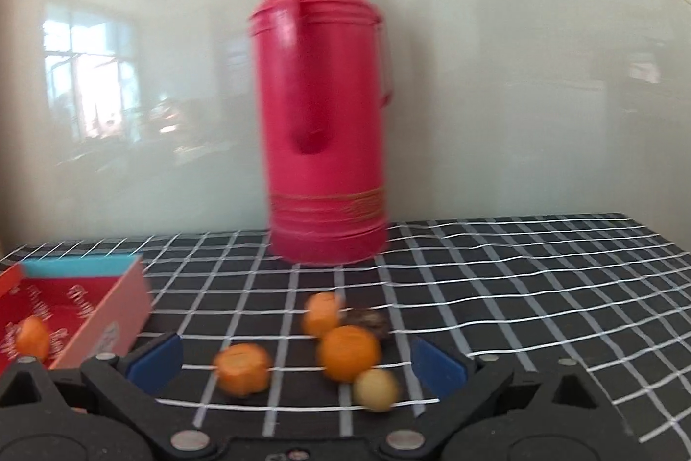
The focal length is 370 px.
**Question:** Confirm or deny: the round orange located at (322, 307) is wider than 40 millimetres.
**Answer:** Nope

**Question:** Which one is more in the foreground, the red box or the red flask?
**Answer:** That's the red box.

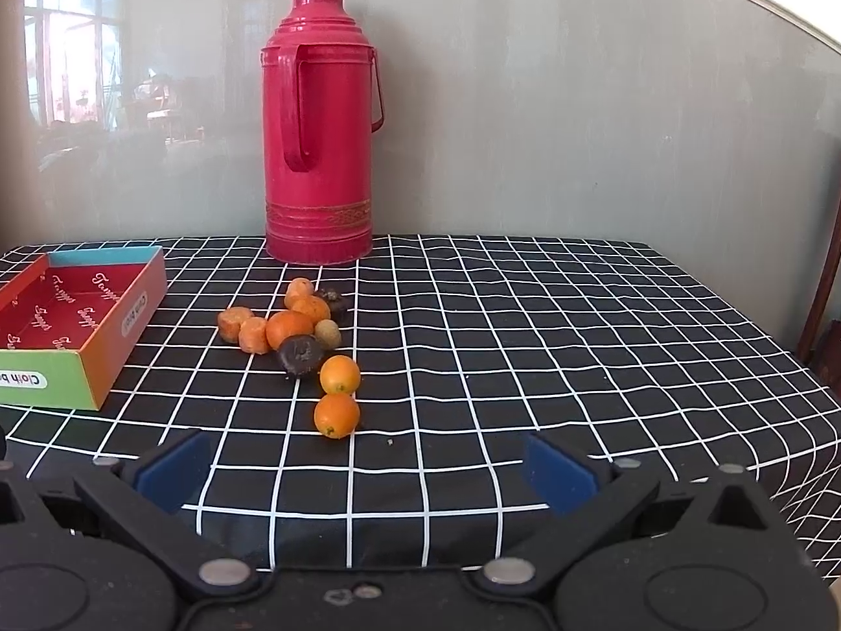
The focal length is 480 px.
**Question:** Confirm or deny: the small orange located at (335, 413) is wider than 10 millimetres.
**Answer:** Yep

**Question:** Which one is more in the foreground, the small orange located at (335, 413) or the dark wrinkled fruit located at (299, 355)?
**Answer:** That's the small orange.

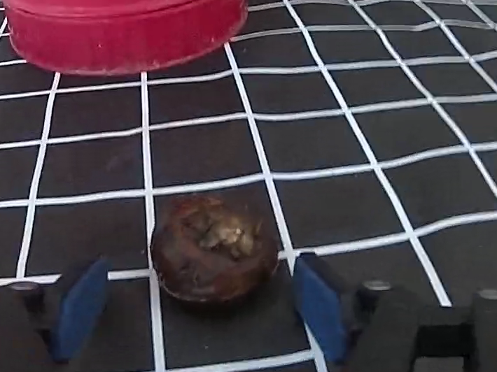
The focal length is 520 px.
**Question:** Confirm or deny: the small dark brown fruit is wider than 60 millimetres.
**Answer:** Nope

